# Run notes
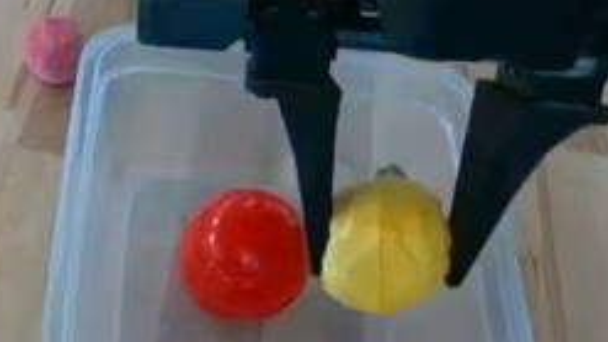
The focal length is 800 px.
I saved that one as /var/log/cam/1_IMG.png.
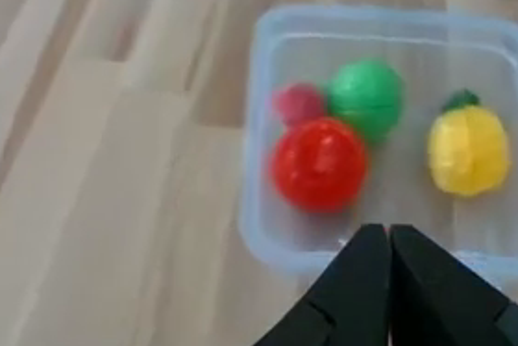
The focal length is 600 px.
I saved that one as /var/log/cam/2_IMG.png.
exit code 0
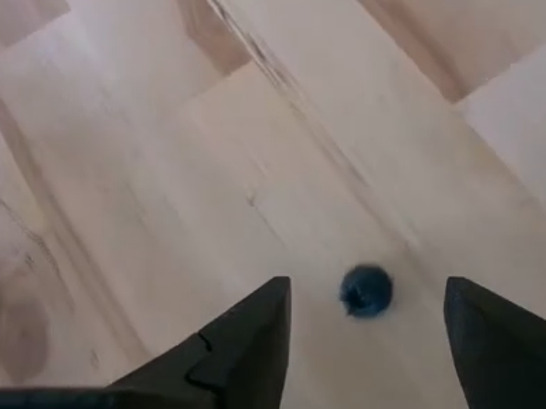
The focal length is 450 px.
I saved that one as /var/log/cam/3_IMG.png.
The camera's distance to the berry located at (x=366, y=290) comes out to 13 cm.
